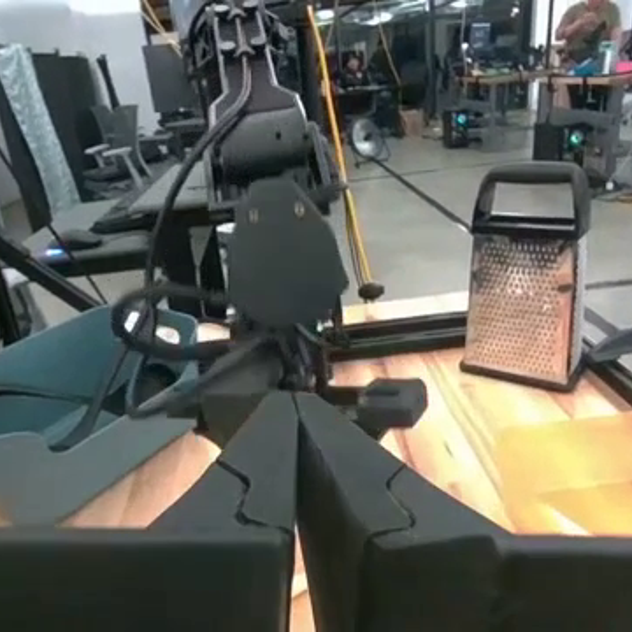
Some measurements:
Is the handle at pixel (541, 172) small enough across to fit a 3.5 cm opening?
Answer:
no
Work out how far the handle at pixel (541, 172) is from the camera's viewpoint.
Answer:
592 mm
